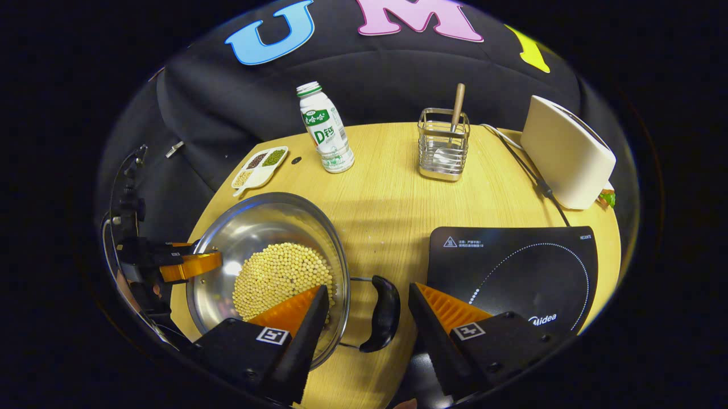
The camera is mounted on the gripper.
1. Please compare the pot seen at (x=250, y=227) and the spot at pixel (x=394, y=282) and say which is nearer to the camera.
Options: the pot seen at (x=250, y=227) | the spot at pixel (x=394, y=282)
the spot at pixel (x=394, y=282)
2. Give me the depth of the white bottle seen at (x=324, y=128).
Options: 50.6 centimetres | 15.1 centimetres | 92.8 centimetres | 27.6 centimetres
27.6 centimetres
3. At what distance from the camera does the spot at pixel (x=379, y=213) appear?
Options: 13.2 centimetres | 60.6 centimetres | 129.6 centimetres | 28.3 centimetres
28.3 centimetres
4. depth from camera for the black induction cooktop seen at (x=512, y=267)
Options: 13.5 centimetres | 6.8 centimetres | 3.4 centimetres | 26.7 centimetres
13.5 centimetres
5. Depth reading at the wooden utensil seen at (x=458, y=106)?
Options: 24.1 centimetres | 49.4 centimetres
24.1 centimetres
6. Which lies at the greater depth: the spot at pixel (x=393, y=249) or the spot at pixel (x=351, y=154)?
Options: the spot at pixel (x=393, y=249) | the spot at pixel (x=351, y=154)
the spot at pixel (x=351, y=154)
